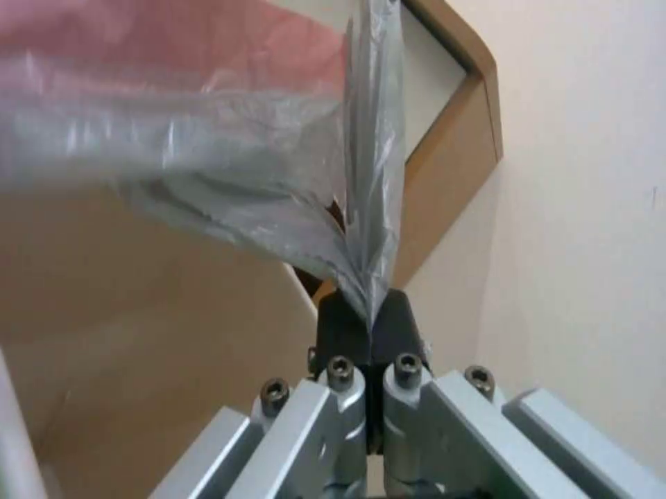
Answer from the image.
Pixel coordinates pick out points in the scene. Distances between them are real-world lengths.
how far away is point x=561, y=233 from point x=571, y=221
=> 2.0cm
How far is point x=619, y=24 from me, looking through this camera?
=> 50.8cm
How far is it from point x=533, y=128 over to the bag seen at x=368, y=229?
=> 57.3cm
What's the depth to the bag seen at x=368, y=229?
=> 11.4cm
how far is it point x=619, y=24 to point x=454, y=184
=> 33.6cm
